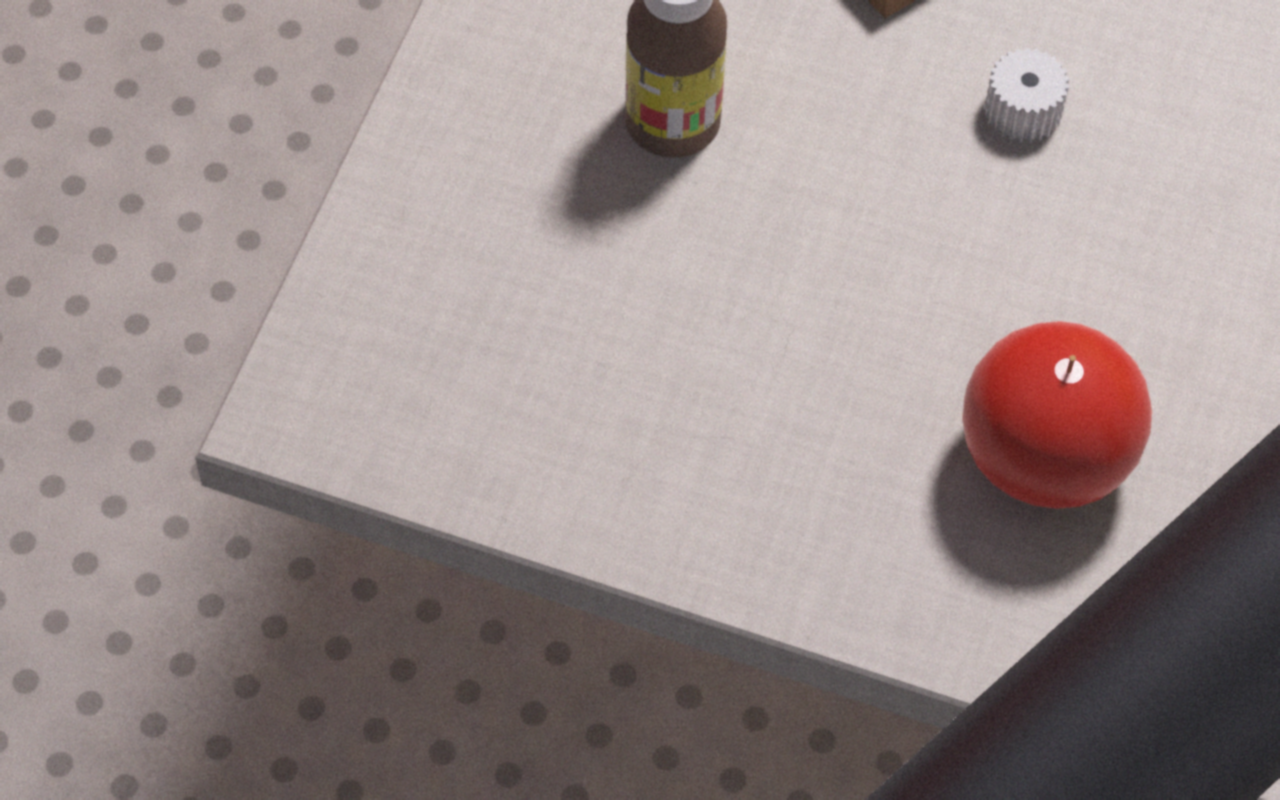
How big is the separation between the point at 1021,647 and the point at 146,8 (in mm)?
1292

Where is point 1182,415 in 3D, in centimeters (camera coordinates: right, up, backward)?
(23.4, -0.7, -124.5)

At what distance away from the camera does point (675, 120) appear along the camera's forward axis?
50.54 inches

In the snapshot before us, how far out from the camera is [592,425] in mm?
1239

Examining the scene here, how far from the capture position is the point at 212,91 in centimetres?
224.6

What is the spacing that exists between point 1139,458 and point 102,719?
99.6 centimetres

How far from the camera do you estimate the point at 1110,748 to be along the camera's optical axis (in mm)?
593

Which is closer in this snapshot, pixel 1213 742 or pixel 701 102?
pixel 1213 742

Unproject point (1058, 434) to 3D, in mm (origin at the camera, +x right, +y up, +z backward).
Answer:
(169, -14, -1166)

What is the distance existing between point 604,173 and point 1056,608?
0.287m

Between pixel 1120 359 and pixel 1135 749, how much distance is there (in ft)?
1.981

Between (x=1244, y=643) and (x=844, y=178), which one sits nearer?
(x=1244, y=643)

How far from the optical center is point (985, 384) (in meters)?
1.184

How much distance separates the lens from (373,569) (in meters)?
2.041

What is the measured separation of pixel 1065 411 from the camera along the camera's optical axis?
1166 millimetres

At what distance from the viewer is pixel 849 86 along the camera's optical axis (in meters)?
1.330
